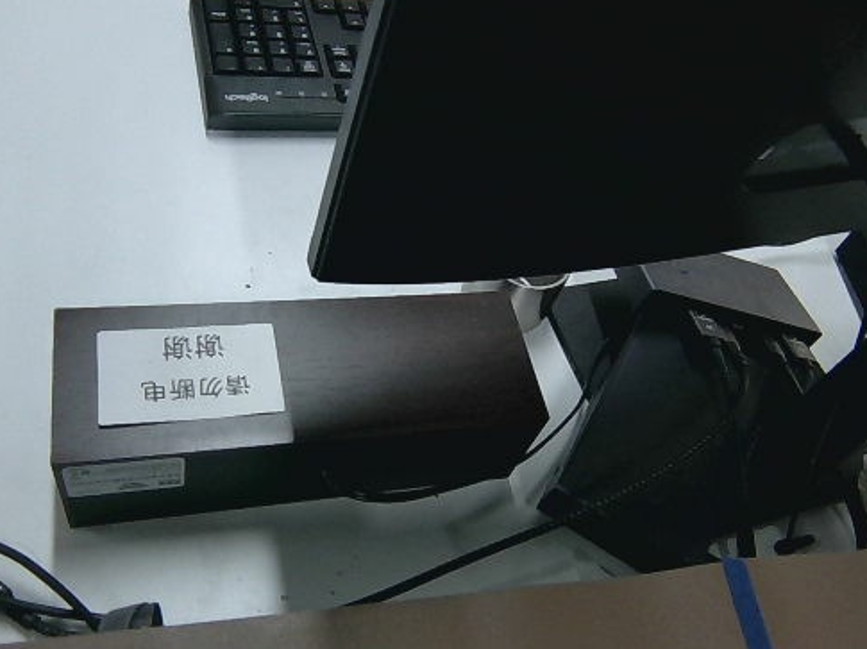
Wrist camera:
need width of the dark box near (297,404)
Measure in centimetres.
10.0 centimetres
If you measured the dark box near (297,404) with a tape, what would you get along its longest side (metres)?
0.225 metres
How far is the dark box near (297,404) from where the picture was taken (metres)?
0.381 metres
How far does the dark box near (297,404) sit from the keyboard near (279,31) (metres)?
0.352 metres
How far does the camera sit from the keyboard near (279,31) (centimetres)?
61.2 centimetres
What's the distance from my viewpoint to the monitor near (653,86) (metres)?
0.287 metres
